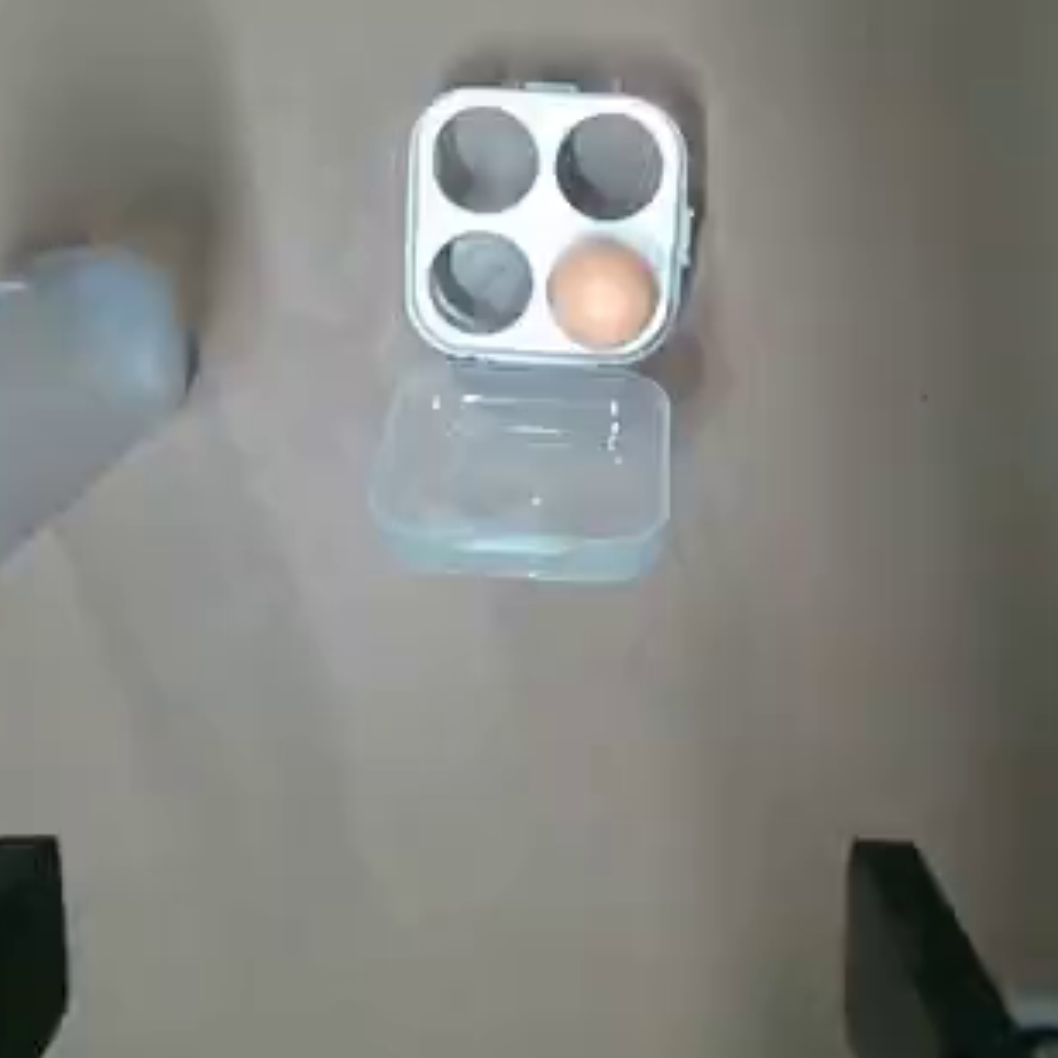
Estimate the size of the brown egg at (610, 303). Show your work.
Physical size ≈ 4.1 cm
Endpoints: (564, 256), (641, 334)
Apparent size = √((641 - 564)² + (334 - 256)²) = 110 px
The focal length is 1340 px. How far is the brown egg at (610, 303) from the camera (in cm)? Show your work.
Depth = focal length × physical size / apparent size = 1340 × 4.1 / 110 = 49.9 cm
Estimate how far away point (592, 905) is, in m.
0.61
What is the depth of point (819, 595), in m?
0.57
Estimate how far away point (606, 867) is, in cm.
60.9
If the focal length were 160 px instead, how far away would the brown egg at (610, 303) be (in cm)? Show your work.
Depth = focal length × physical size / apparent size = 160 × 4.1 / 110 = 6.0 cm
